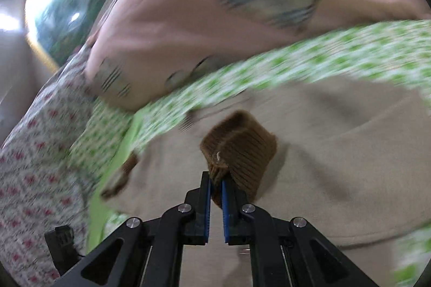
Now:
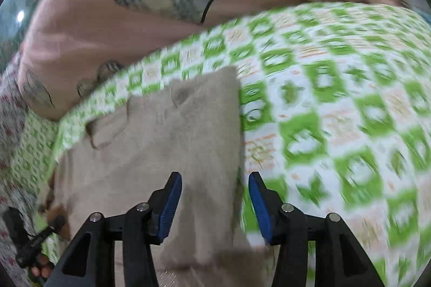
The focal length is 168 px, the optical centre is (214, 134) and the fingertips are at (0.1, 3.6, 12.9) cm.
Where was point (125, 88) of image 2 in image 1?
[230, 82]
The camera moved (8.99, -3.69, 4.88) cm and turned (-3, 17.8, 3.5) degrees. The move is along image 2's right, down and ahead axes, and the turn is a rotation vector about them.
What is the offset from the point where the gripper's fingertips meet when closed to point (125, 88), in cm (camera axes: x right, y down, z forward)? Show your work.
In image 1: (230, 82)
Lens distortion: too large to triangulate
Estimated depth ≈ 26.1 cm
Right of the camera ≈ -16.0 cm
Down from the camera ≈ -8.3 cm
Offset = (right, down, depth) − fingertips = (-16.0, -8.3, 26.1) − (0.1, 3.6, 12.9) = (-16.1, -11.9, 13.2) cm
Between the fingers? no
